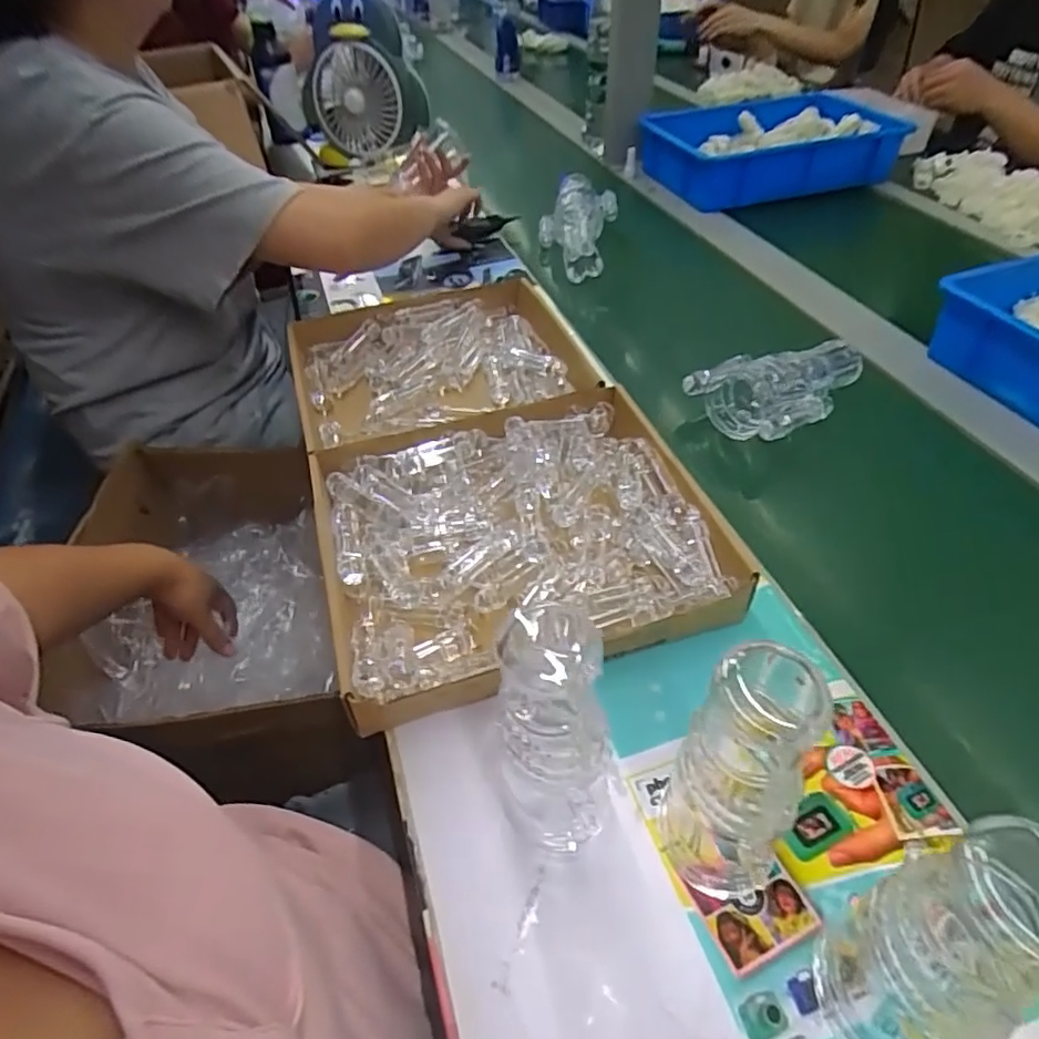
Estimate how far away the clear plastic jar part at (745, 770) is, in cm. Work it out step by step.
Endpoints: (787, 648), (698, 891)
Actual span: about 13.7 cm
Span in the image = sqrt((787 - 698)^2 + (891 - 648)^2) = 259 px
Focal length: about 660 px
Distance = focal length * actual span / span in the image = 660 * 13.7 / 259 = 34.9 cm
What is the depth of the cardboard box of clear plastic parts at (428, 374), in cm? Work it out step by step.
Endpoints: (298, 389), (569, 330)
Actual span: about 32.0 cm
Span in the image = sqrt((569 - 298)^2 + (389 - 330)^2) = 277 px
Distance = focal length * actual span / span in the image = 660 * 32.0 / 277 = 76.2 cm
